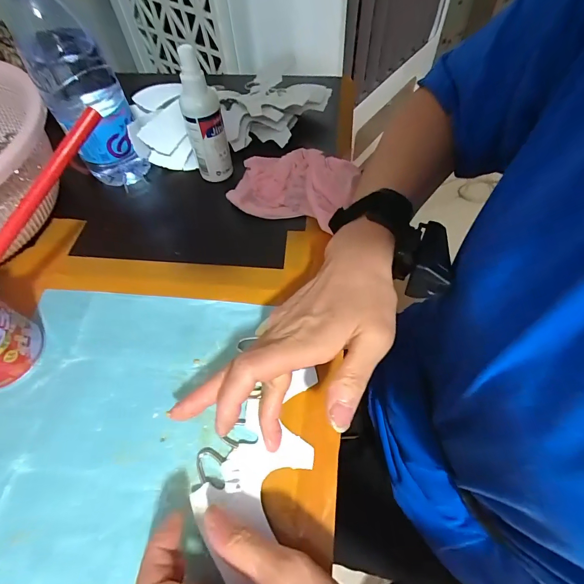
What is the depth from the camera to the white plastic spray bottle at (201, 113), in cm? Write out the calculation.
Edge pixels: (185, 43), (220, 182)
Real span parallel to the image plane ≈ 14.8 cm
Span in the image = sqrt((220 - 185)^2 + (182 - 43)^2) = 143 px
Focal length ≈ 350 px
Distance from the camera = focal length * real span / span in the image = 350 * 14.8 / 143 = 36.2 cm
